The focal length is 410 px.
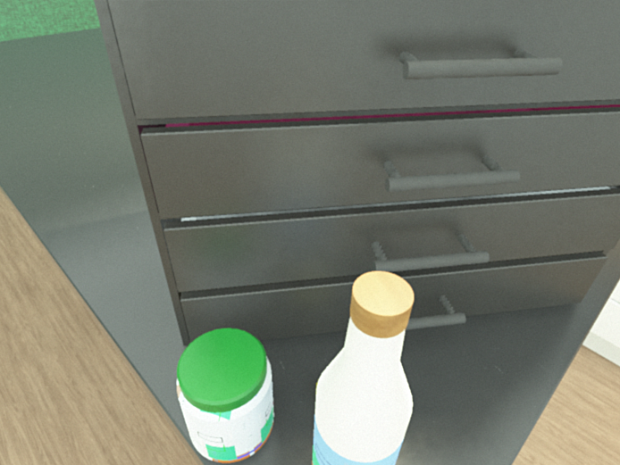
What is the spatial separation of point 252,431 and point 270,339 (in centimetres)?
13.1

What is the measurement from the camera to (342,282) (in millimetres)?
419

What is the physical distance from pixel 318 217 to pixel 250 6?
17.3cm

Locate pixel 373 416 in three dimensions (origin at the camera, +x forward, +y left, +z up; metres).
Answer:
(0.233, -0.036, -0.103)

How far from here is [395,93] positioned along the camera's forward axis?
0.990 ft

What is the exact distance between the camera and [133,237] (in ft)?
1.962

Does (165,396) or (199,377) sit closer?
(199,377)

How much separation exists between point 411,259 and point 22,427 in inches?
59.15

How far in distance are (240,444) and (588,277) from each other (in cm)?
41.8

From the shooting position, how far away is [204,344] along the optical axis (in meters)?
0.342

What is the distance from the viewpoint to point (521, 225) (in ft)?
1.335

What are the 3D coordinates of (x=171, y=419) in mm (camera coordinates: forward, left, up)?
(390, 131, -176)

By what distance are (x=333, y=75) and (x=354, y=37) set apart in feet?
0.091

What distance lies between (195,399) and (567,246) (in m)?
0.396

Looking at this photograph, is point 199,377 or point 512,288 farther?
point 512,288

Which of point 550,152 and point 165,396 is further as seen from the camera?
point 165,396

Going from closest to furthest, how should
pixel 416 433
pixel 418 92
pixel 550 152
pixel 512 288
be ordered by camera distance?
pixel 418 92
pixel 550 152
pixel 416 433
pixel 512 288

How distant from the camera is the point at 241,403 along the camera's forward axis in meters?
0.312

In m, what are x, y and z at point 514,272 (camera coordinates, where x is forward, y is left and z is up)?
(0.449, -0.221, -0.044)

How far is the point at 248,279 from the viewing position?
1.287 feet

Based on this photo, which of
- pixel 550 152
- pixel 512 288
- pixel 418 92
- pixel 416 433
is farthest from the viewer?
pixel 512 288

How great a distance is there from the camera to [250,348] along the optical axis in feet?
1.116

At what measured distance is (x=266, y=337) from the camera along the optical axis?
0.449m
